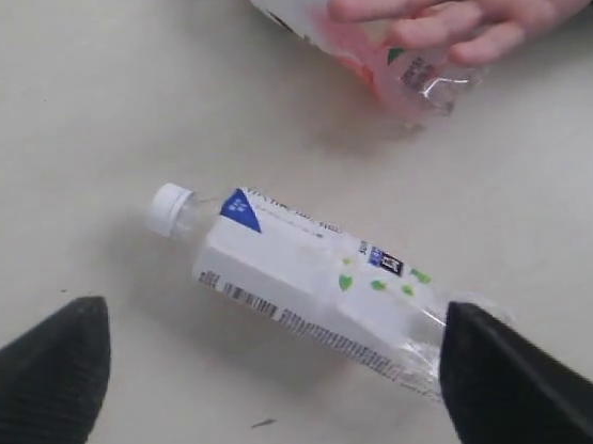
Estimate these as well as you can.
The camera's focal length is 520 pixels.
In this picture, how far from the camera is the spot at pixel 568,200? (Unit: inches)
~14.5 inches.
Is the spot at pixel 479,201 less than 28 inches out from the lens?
Yes.
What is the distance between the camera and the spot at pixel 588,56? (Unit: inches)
~15.4 inches.
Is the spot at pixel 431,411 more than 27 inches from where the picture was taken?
No.
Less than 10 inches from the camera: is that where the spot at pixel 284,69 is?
No.
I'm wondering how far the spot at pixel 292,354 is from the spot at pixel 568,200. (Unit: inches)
~8.4 inches.
